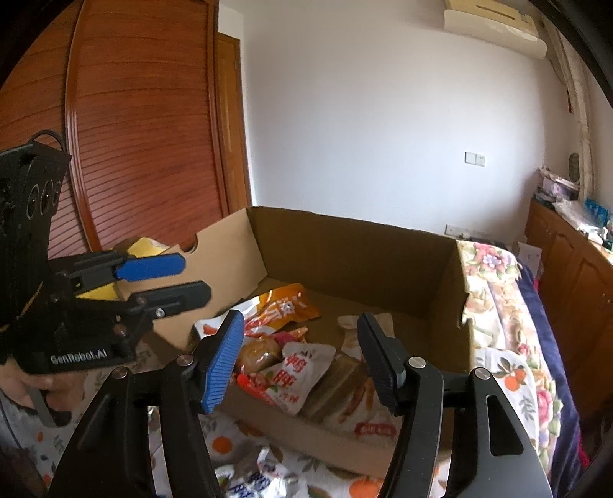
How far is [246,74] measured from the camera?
65.75 inches

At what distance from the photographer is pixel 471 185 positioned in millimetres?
1396

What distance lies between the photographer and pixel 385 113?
1445 mm

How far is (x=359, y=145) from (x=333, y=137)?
221 mm

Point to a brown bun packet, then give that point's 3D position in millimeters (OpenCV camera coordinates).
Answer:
(261, 354), at (-40, 102, 221)

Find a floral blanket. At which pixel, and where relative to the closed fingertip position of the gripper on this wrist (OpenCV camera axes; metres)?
(498,291), offset (0.763, 0.110, 0.532)

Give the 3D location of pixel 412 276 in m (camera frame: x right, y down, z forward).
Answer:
(0.140, 0.028, 0.269)

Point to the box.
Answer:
[338, 448]

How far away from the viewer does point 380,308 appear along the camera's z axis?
0.31 metres

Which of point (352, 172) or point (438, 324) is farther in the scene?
point (352, 172)

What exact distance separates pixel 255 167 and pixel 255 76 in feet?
2.98

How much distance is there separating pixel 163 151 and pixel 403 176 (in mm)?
1604

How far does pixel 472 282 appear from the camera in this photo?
74.1 centimetres

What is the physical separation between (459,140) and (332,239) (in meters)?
1.70

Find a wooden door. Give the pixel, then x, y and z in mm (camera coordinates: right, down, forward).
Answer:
(146, 134), at (-573, -443, 654)

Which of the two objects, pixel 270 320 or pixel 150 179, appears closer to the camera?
pixel 270 320

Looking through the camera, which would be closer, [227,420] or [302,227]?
[227,420]

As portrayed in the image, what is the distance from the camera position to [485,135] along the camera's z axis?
1.17m

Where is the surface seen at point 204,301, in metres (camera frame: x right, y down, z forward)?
(-0.061, 0.030, 0.139)

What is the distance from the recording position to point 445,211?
158.6 centimetres

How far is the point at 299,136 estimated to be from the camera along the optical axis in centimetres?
180.9
